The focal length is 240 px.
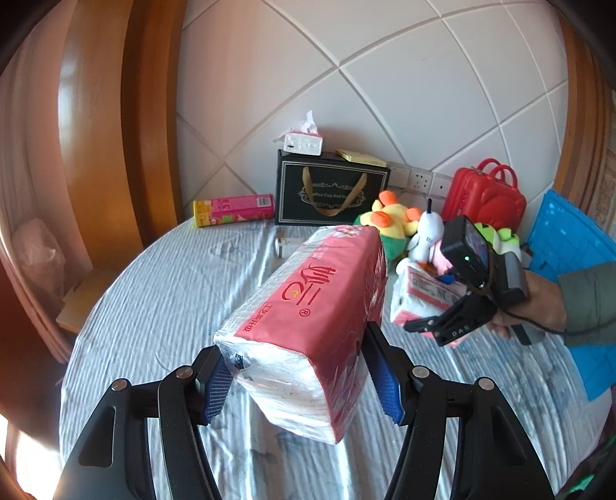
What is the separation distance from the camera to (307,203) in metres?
0.57

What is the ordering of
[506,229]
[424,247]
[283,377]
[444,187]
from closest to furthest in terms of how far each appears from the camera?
[283,377]
[424,247]
[506,229]
[444,187]

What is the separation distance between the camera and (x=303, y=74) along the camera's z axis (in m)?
0.48

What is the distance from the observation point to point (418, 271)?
321mm

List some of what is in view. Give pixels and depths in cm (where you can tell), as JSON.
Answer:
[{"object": "red case", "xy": [484, 196], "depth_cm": 52.6}, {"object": "pink tissue pack", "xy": [315, 308], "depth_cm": 9.0}, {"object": "blue plastic crate", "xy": [570, 245]}]

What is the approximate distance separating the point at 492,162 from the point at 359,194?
1.687 feet

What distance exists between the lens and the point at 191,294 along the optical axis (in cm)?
38.3

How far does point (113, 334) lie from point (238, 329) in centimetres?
36.1

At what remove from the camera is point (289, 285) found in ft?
0.34

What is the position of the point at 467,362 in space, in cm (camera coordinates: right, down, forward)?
(27.6, 17.0, 30.8)

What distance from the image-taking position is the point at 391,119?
1.829ft

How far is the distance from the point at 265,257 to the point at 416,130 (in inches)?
22.48

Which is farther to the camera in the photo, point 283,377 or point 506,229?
point 506,229

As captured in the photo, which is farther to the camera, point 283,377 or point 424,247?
point 424,247

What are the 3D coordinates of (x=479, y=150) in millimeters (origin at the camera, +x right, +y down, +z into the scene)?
(601, -389, 586)

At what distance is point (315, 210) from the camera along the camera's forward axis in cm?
58.4

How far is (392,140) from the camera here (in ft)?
1.96

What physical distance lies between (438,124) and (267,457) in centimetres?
86.3
